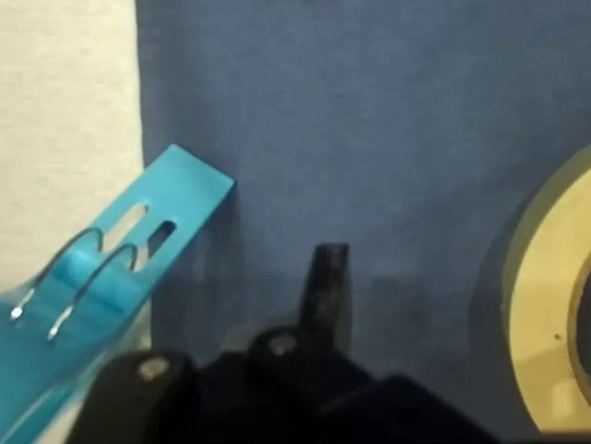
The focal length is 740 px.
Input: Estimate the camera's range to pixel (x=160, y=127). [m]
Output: 0.227 m
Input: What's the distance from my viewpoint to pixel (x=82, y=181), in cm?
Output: 23.8 cm
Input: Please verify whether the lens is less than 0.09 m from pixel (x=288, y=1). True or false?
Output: false
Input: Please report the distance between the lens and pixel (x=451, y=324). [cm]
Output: 22.5 cm
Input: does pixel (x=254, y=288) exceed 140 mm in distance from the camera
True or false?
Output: true
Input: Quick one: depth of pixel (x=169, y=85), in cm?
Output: 22.3 cm
